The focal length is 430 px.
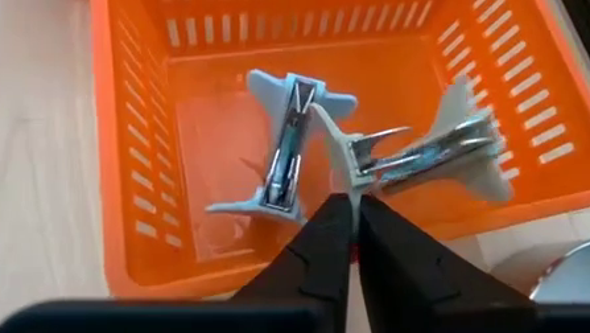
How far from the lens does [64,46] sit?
179mm

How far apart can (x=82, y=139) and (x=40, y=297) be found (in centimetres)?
5.7

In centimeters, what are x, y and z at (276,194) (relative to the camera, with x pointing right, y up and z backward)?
(-0.6, -0.9, -14.2)

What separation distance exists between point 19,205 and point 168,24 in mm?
84

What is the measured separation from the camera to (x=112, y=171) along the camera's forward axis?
0.107 metres

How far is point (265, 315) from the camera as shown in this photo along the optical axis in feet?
0.112

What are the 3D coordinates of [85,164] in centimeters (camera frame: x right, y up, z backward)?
(-7.8, 0.1, -16.4)

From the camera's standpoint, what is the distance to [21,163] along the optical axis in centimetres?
16.1

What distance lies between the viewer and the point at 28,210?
6.14 inches

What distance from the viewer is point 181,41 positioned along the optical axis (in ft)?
0.566

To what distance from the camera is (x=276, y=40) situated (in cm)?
18.5

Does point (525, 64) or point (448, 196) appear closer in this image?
point (525, 64)

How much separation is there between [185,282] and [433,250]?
58mm

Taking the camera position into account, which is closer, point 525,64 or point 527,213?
point 527,213

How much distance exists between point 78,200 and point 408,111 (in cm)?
13.7

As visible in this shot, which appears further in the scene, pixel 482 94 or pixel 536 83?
pixel 482 94

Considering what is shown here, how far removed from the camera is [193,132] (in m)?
0.172

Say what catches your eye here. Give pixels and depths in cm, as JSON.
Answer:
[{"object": "small orange basket", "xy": [556, 131], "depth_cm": 14.8}]
